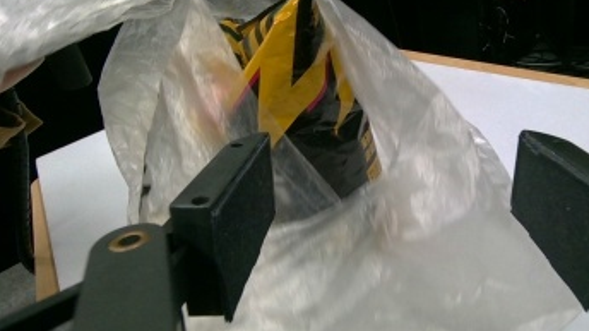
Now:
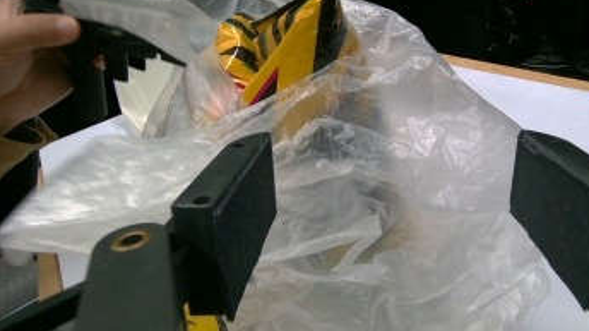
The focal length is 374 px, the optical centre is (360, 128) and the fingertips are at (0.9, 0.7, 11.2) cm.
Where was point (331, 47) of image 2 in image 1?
[309, 47]
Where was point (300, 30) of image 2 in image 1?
[279, 31]
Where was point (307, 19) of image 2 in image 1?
[285, 21]
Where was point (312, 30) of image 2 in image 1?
[290, 31]
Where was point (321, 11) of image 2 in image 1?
[297, 13]
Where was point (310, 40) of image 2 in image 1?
[289, 41]
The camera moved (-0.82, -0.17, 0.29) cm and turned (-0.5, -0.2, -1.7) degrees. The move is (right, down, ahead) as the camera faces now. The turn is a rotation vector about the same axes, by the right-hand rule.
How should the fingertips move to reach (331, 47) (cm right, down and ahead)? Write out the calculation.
In image 1: (309, 47)
Lens distortion: small
With the camera's turn undone = (309, 47) rotated by (0.5, 0.2, 1.7) degrees = (313, 42)
Shift in x = 313 - 331 = -18 px
Pixels from centre = 313 - 360 = -47 px
Depth = (focal length × move right - pixels from centre × move ahead) / shift = (374 × (-0.82) - (-47) × 0.29) / (-18) = (-306.68 - (-13.63)) / (-18) = -293.05 / (-18) = 16.3 cm
Right of the camera = (x - centre x) × depth / focal length = (331 - 360) × 16.3 / 374 = -1.3 cm
Down from the camera = (y - centre y) × depth / focal length = (47 - 128) × 16.3 / 374 = -3.5 cm
From the fingertips = (right, down, depth) - fingertips = (-1.3, -3.5, 16.3) - (0.9, 0.7, 11.2) = (-2.2, -4.2, 5.1) cm
Would closing now pinch that exact spot? no
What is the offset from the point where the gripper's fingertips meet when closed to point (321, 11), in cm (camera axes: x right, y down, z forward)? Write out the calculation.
In image 1: (297, 13)
Lens distortion: small
With the camera's turn undone = (297, 13) rotated by (0.5, 0.2, 1.7) degrees = (302, 8)
Shift in x = 302 - 321 = -19 px
Pixels from centre = 302 - 360 = -58 px
Depth = (focal length × move right - pixels from centre × move ahead) / shift = (374 × (-0.82) - (-58) × 0.29) / (-19) = (-306.68 - (-16.82)) / (-19) = -289.86 / (-19) = 15.3 cm
Right of the camera = (x - centre x) × depth / focal length = (321 - 360) × 15.3 / 374 = -1.6 cm
Down from the camera = (y - centre y) × depth / focal length = (11 - 128) × 15.3 / 374 = -4.8 cm
From the fingertips = (right, down, depth) - fingertips = (-1.6, -4.8, 15.3) - (0.9, 0.7, 11.2) = (-2.5, -5.5, 4.1) cm
Would closing now pinch that exact spot? no
